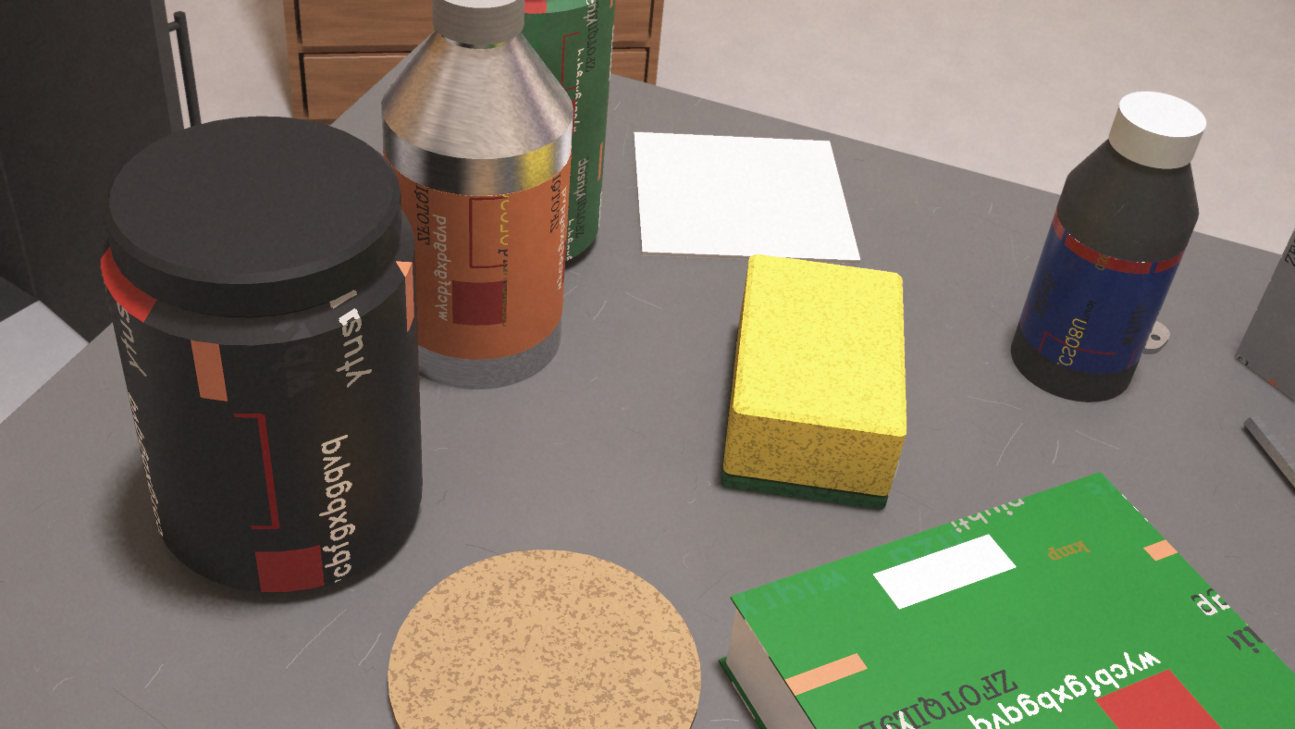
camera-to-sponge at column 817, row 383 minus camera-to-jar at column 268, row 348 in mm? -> It's 110 millimeters farther away.
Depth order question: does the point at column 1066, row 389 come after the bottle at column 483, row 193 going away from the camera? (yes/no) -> Yes
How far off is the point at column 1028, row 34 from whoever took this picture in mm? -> Maybe 2651 millimeters.
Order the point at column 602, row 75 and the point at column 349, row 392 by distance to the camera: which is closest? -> Should be the point at column 349, row 392.
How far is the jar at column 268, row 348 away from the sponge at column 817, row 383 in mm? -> approx 195 millimeters
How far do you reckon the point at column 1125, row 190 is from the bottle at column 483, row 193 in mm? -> Close to 225 millimeters.
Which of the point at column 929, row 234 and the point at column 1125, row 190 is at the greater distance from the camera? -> The point at column 929, row 234, I'd say.
